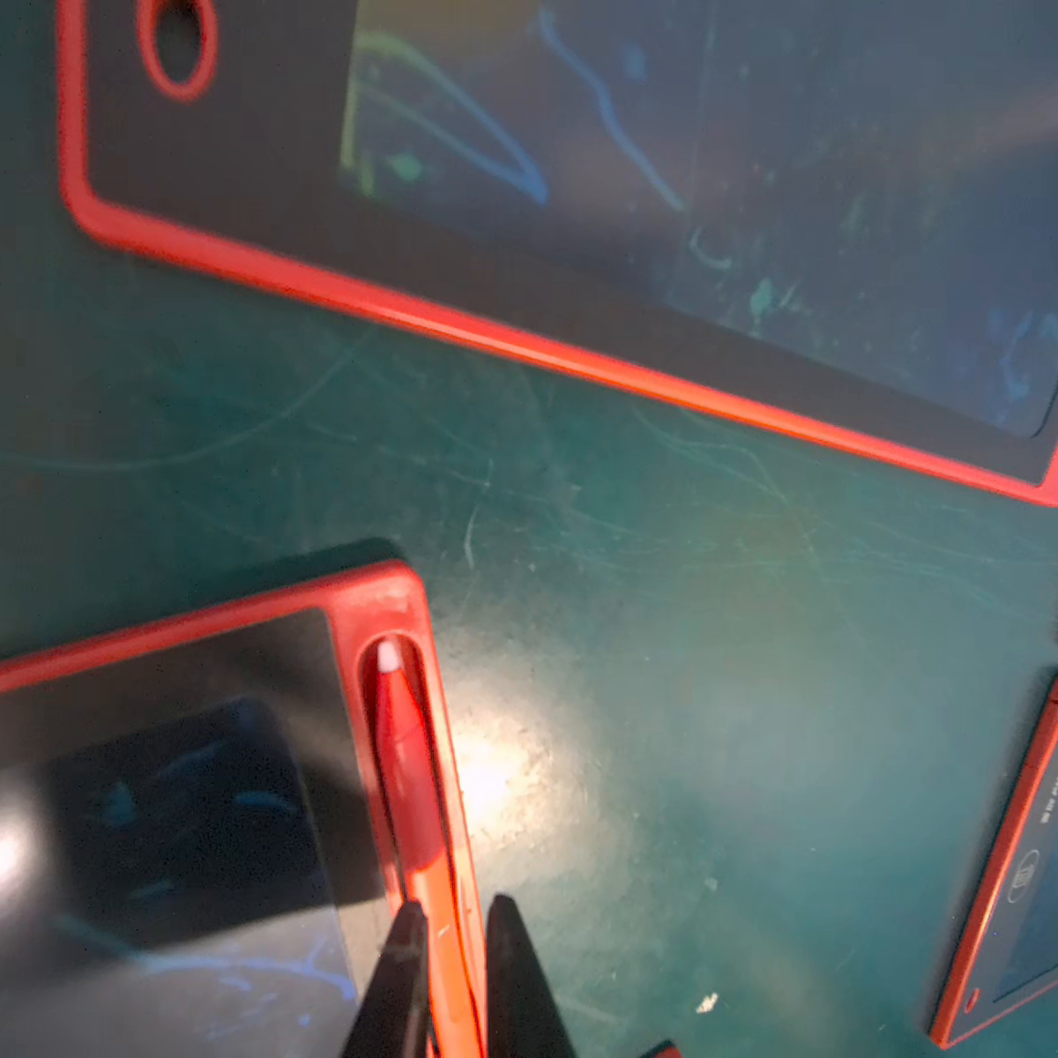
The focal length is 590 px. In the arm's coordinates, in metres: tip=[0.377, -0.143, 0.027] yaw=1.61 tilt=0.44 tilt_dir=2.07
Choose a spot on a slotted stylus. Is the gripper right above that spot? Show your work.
Slotted stylus: pixel (405, 761)
Where the gripper would land: (437, 869)
Offset right in the picture ≈ -0.005 m
Offset up in the picture ≈ 0.021 m
Picture right, in the arm's axes = (cos(yaw), sin(yaw)) = (cos(1.61), sin(1.61)) = (-0.039, 0.999)
Picture up, in the arm's axes = (-sin(yaw), cos(yaw)) = (-0.999, -0.039)
Move = offset right · picture right + offset up · picture up = -0.005 · (-0.039, 0.999) + 0.021 · (-0.999, -0.039) = (-0.021, -0.006) m
Goal = tip + move = (0.377, -0.143) + (-0.021, -0.006) = (0.356, -0.149) m
Distance to move = √((-0.021)² + (-0.006)²) = 0.022 m
Lined up (within 0.02 m)? 0.022 ≥ 0.02, so no
